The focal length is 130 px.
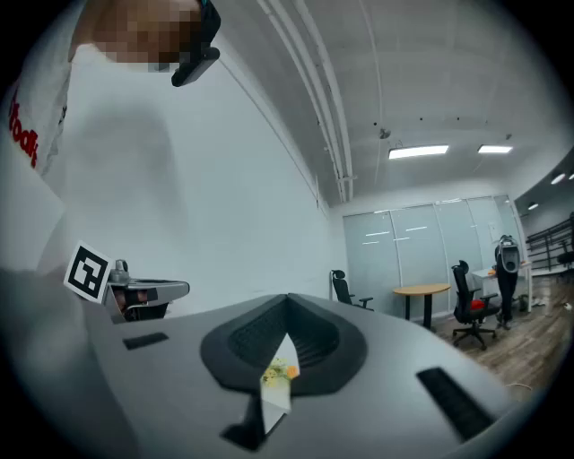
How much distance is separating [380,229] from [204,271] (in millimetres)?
2986

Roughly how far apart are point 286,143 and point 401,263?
2.751m

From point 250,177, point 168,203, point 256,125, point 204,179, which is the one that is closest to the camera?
point 168,203

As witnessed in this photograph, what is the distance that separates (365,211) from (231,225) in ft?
9.488

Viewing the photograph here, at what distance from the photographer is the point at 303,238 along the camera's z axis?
1.179m

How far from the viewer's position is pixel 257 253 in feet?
1.996

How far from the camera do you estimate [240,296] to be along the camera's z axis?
47.2 cm

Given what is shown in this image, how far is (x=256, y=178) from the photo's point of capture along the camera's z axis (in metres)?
0.677

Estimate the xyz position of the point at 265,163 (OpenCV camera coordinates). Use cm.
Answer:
(-13.7, -39.5, 76.5)

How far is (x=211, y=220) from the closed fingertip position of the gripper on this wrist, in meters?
0.405

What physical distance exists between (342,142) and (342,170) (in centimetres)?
51.7

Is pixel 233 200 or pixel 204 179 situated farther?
pixel 233 200

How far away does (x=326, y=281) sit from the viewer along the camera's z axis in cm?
181.4

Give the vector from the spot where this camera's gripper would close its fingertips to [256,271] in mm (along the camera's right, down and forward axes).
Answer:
(-133, 132, 468)

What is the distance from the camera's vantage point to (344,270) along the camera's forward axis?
2506mm

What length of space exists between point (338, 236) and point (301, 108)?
8.090 ft

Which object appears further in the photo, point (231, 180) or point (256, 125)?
point (256, 125)

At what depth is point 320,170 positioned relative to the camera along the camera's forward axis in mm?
2888

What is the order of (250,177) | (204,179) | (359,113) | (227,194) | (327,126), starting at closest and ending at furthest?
(204,179)
(227,194)
(250,177)
(327,126)
(359,113)

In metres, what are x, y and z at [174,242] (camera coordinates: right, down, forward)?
(-0.298, 0.035, 0.295)

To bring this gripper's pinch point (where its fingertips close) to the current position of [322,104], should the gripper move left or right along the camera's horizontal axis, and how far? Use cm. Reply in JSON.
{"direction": "right", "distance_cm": 35.5}

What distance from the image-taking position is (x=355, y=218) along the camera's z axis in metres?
2.744

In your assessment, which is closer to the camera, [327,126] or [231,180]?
[231,180]

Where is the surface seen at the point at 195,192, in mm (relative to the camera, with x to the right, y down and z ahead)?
(-288, -115, 367)

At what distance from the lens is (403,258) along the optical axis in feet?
6.851

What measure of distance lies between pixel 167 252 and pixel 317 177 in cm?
211.6

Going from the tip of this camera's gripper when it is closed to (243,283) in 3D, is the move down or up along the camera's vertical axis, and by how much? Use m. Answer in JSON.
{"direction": "down", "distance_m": 0.162}
